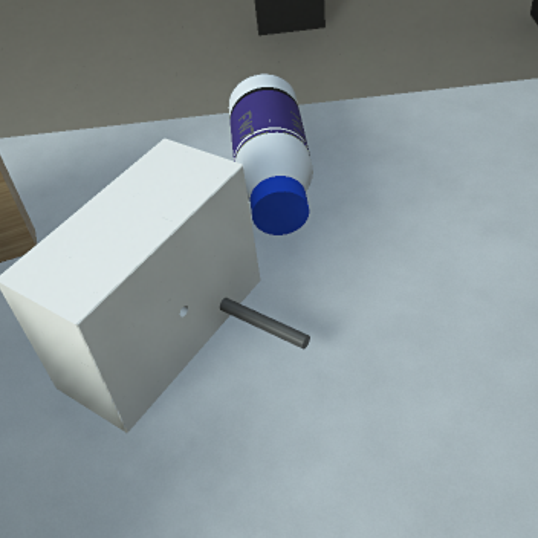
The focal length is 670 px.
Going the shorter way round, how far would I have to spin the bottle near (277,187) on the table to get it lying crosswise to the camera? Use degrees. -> 85
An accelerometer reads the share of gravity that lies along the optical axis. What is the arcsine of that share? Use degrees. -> 46
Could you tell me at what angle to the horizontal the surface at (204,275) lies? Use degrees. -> 90
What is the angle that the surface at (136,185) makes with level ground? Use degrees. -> 0
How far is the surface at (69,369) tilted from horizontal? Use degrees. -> 90
